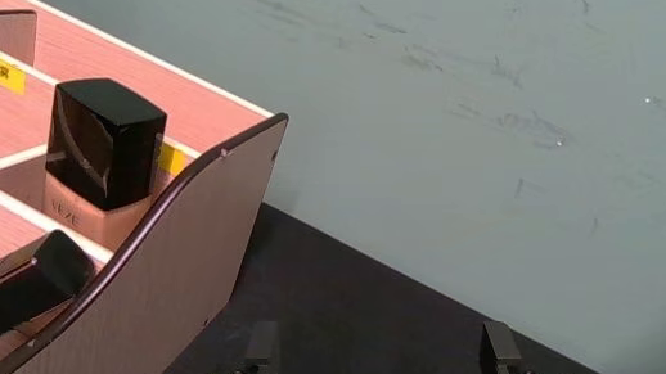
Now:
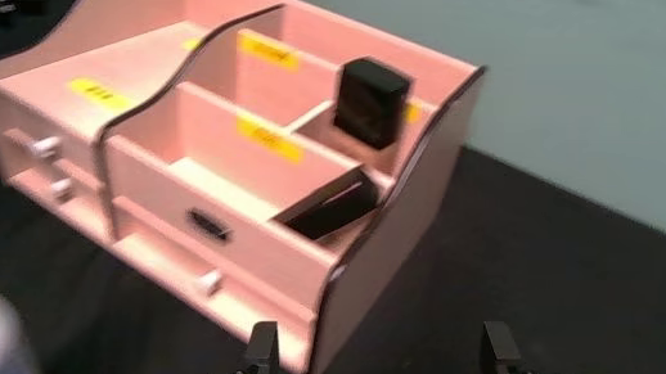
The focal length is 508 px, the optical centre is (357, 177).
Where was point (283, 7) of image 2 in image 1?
[29, 13]
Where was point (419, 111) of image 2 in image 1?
[185, 158]
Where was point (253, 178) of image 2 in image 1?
out of view
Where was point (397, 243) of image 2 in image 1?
[141, 346]
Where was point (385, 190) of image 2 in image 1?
[99, 268]
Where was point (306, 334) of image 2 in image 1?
out of view
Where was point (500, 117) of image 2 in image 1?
[324, 185]
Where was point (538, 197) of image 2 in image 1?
[359, 279]
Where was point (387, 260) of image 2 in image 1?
[119, 373]
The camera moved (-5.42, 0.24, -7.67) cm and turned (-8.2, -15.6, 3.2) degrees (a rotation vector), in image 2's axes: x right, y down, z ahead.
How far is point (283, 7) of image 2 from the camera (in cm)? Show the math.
In image 1: (29, 13)
Lens distortion: small
Without the rotation = (29, 13) rotated by (8.2, 15.6, -3.2) degrees = (179, -31)
Shift in x = 179 - 283 = -104 px
Pixels from centre = 179 - 357 = -178 px
Depth = (focal length * move right - pixels from centre * move ahead) / shift = (508 * (-5.42) - (-178) * (-7.67)) / (-104) = (-2753.36 - 1365.26) / (-104) = -4118.62 / (-104) = 39.6 cm
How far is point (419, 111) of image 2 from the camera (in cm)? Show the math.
In image 1: (185, 158)
Lens distortion: small
Without the rotation = (185, 158) rotated by (8.2, 15.6, -3.2) degrees = (326, 92)
Shift in x = 326 - 419 = -93 px
Pixels from centre = 326 - 357 = -31 px
Depth = (focal length * move right - pixels from centre * move ahead) / shift = (508 * (-5.42) - (-31) * (-7.67)) / (-93) = (-2753.36 - 237.77) / (-93) = -2991.13 / (-93) = 32.2 cm
